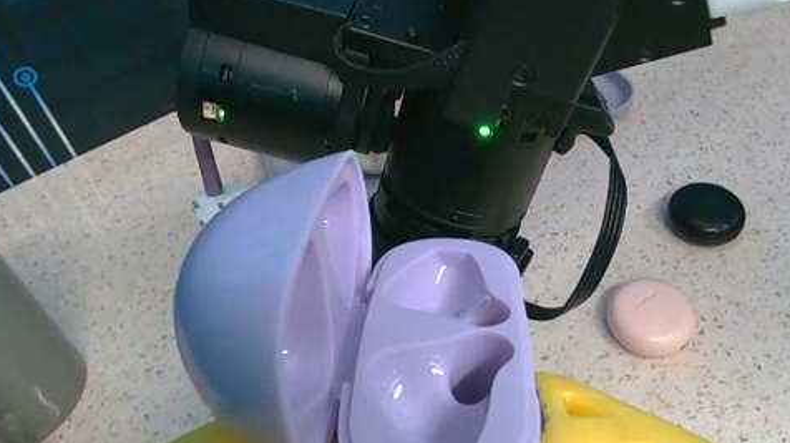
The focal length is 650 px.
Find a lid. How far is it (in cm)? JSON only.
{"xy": [273, 277], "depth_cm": 6.1}
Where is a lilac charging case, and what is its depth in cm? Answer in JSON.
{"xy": [405, 359], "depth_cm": 7.1}
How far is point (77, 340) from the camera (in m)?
0.425
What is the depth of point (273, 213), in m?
0.068
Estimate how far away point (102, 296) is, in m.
0.453
